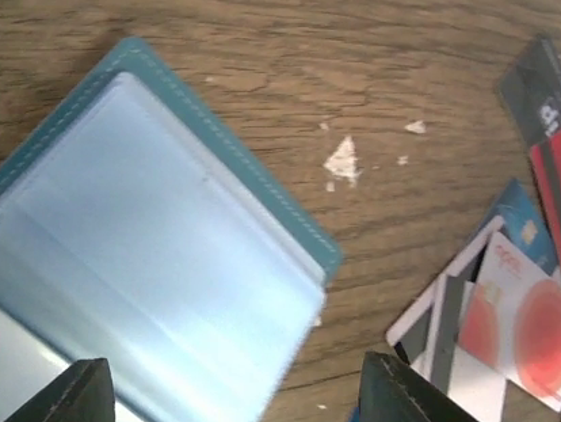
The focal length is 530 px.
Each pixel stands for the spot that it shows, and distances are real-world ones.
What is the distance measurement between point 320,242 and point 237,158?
0.043 m

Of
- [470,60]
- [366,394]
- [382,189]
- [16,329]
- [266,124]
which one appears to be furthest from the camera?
[470,60]

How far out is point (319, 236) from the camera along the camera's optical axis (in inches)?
7.33

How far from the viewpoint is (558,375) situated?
269mm

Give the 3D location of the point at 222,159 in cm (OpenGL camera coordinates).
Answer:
(-1.8, 1.6, -16.2)

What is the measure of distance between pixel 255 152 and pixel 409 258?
0.267ft

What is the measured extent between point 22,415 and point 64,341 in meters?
0.065

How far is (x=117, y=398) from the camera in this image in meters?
0.137

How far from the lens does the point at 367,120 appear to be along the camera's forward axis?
0.207m

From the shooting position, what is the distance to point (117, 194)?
0.441 feet

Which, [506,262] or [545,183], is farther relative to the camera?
[545,183]

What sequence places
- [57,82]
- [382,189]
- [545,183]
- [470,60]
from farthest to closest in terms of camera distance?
[545,183] → [470,60] → [382,189] → [57,82]

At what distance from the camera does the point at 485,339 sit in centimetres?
23.8

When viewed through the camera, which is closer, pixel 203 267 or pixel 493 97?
pixel 203 267

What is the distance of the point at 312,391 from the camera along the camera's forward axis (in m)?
0.189

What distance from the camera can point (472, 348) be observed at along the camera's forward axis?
9.18 inches

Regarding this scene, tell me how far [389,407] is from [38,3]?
13.4cm

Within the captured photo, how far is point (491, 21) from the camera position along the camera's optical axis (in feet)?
0.829

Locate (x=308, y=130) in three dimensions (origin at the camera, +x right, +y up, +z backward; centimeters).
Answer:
(1.0, 2.9, -19.1)

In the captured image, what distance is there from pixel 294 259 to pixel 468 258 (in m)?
0.099

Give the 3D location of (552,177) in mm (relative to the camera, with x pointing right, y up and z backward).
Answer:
(135, 17, -274)

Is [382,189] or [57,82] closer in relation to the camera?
[57,82]
